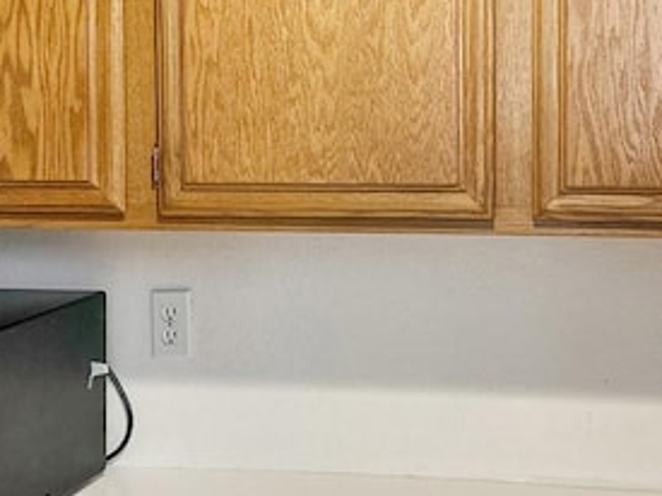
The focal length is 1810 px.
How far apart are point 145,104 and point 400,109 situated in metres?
0.33

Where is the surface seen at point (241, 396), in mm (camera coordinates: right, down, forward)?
(-132, 220, 2685)

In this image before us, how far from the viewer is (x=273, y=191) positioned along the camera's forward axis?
2323 mm

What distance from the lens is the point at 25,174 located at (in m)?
2.36

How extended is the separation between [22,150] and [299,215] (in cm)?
38

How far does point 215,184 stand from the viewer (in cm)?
233

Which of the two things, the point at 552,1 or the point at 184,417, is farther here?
the point at 184,417

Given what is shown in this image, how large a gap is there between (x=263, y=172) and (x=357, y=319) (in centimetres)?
41

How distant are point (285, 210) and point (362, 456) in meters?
0.50

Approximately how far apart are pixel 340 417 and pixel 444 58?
0.64m

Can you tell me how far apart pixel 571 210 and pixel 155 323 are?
726 millimetres

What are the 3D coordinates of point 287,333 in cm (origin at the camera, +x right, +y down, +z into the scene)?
(-6, 13, 267)

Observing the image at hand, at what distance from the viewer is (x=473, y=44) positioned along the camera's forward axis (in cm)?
226

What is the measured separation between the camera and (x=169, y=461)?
2.70 metres

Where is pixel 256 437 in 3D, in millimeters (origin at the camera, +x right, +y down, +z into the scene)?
(-111, 281, 2687)

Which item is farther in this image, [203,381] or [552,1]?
[203,381]

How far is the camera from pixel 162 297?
269cm

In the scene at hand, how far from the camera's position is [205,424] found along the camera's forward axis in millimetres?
2698

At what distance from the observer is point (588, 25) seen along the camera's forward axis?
2.23 m

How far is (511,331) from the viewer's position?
8.57ft
